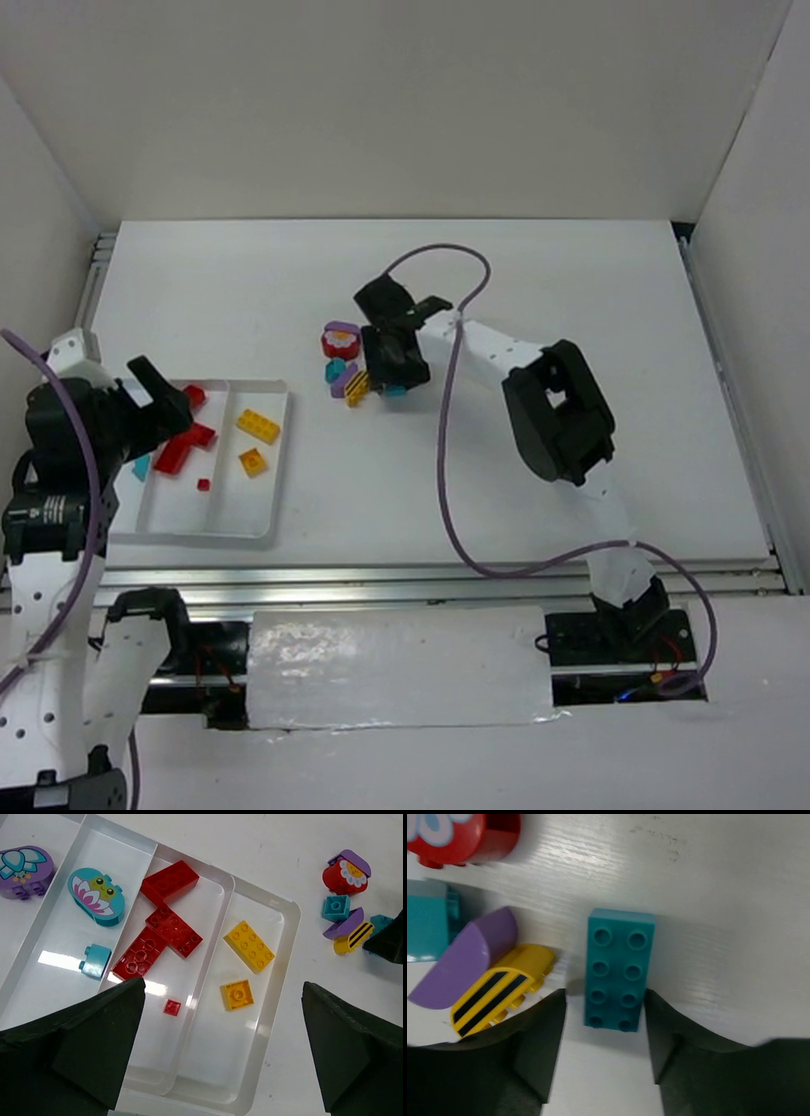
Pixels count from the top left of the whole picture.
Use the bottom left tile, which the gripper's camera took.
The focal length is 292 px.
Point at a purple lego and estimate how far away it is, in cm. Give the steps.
Location: (23, 870)
Edges: (25, 847), (25, 898)
Apparent size = 898 − 847 = 51 px
True size ≈ 5.1 cm
Depth = focal length × true size ÷ apparent size = 292 × 5.1 ÷ 51 = 29.2 cm
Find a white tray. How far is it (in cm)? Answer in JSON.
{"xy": [285, 965], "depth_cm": 37.5}
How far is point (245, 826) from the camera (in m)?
0.422
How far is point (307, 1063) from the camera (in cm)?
39.9
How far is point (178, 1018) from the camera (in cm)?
34.5
